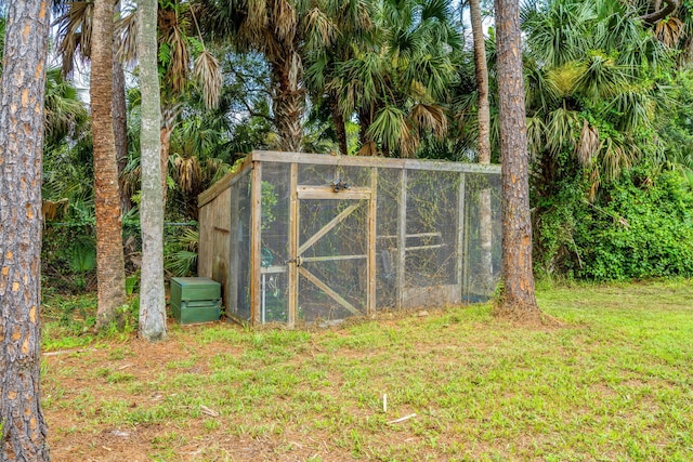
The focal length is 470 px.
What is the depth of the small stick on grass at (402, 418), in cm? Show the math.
Edges: (388, 423), (416, 413)
Physical span: about 19.8 cm
Span in the image = sqrt((416 - 388)^2 + (423 - 413)^2) = 30 px
Depth = focal length * physical span / span in the image = 470 * 19.8 / 30 = 310.2 cm
